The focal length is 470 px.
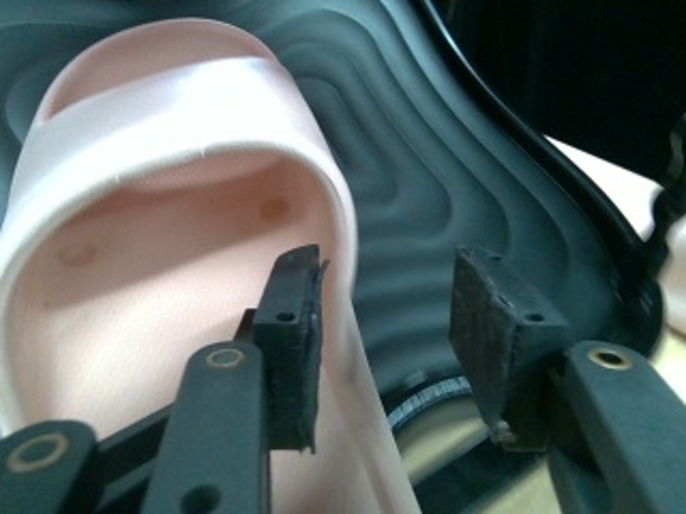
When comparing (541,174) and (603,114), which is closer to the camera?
(541,174)

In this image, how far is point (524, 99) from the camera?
149.1 centimetres

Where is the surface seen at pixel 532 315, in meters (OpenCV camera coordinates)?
(0.032, 0.010, 0.078)

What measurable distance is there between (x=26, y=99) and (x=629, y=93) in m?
1.334

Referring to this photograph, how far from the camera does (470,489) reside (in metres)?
0.233

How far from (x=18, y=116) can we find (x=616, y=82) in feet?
4.472

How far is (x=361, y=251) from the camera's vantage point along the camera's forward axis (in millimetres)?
205

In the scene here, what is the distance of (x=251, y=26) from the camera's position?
245 mm

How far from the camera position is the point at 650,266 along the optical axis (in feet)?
0.651

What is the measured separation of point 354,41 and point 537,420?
0.768 ft

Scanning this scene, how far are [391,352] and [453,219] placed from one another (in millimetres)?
71

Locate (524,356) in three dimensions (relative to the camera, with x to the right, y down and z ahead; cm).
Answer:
(3.0, 1.6, 7.7)

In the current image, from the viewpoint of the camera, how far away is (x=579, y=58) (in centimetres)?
128.8

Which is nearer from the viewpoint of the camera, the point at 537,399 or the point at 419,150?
the point at 537,399

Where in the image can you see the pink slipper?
(151, 247)

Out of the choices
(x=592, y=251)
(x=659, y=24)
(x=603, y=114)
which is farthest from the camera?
(x=603, y=114)

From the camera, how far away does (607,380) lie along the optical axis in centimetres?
6.6

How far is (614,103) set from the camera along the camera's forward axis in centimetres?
121.4
